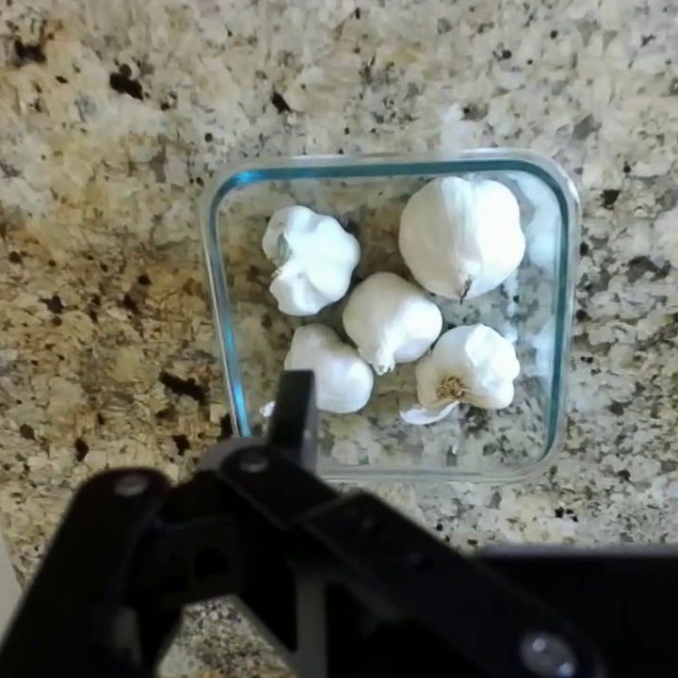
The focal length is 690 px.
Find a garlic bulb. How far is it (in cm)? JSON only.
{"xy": [459, 227], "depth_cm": 31.2}
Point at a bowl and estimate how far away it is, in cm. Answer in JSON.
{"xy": [496, 445], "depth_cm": 41.2}
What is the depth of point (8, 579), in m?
0.814
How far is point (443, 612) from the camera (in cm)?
7.5
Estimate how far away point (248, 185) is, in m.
0.357
